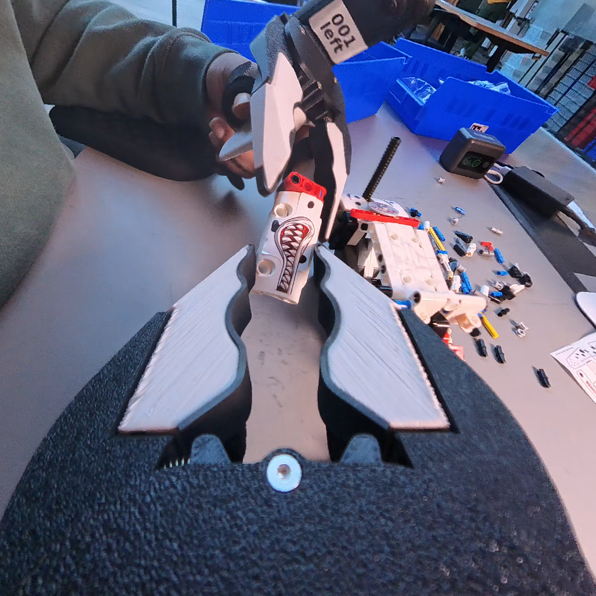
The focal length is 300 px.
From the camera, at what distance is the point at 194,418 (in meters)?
0.07

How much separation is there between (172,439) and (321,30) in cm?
27.7

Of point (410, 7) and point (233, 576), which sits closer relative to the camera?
point (233, 576)

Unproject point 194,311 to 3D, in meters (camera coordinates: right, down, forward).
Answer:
(-0.033, 0.004, 0.093)

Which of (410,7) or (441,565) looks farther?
(410,7)

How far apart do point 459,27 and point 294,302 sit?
390.1 centimetres

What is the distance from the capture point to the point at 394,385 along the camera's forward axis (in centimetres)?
7.4

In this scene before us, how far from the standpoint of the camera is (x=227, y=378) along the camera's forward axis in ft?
0.24

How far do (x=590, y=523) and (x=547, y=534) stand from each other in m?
0.25

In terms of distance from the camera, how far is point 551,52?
4191mm

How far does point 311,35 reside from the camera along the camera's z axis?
0.22m

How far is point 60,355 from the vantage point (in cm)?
17.5

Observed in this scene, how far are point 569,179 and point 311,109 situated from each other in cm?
404.3

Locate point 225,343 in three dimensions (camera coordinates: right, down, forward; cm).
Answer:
(-2.0, 1.2, 8.3)

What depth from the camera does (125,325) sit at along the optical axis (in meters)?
0.20

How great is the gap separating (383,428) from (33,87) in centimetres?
33.1

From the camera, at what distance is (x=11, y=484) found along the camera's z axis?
0.14 metres

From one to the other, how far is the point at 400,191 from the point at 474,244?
0.12 metres

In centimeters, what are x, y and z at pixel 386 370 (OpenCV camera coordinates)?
(2.2, 1.8, 7.7)

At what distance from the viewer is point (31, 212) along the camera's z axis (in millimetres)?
203
